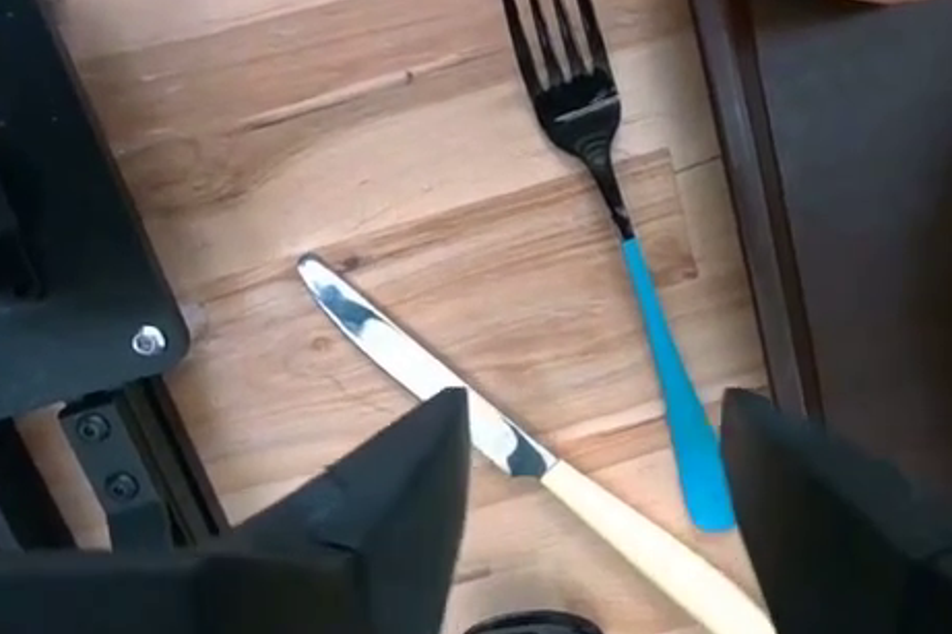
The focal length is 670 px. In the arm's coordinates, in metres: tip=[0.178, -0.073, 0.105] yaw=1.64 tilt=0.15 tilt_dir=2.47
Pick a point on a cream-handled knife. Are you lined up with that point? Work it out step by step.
Cream-handled knife: at (496, 445)
Spot straight below the gripper: (541, 285)
Gap right in the picture ~ -0.016 m
Gap up in the picture ~ -0.055 m
Picture right, in the arm's axes = (cos(yaw), sin(yaw)) = (cos(1.64), sin(1.64)) = (-0.069, 0.998)
Picture up, in the arm's axes = (-sin(yaw), cos(yaw)) = (-0.998, -0.069)
Move = gap right * picture right + gap up * picture up = -0.016 * (-0.069, 0.998) + (-0.055) * (-0.998, -0.069) = (0.056, -0.012) m
New position = tip + move = (0.178, -0.073) + (0.056, -0.012) = (0.234, -0.085) m
Length of the move = sqrt(0.056**2 + (-0.012)**2) = 0.057 m
Lined up (within 0.02 m)? 0.057 >= 0.02, so no
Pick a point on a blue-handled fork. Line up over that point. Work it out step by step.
Blue-handled fork: at (624, 240)
Spot straight below the gripper: (541, 285)
Gap right in the picture ~ 0.025 m
Gap up in the picture ~ 0.015 m
Picture right, in the arm's axes = (cos(yaw), sin(yaw)) = (cos(1.64), sin(1.64)) = (-0.069, 0.998)
Picture up, in the arm's axes = (-sin(yaw), cos(yaw)) = (-0.998, -0.069)
Move = gap right * picture right + gap up * picture up = 0.025 * (-0.069, 0.998) + 0.015 * (-0.998, -0.069) = (-0.017, 0.024) m
New position = tip + move = (0.178, -0.073) + (-0.017, 0.024) = (0.161, -0.049) m
Length of the move = sqrt((-0.017)**2 + 0.024**2) = 0.029 m
Lined up to begin with (within 0.02 m)? 0.029 >= 0.02, so no
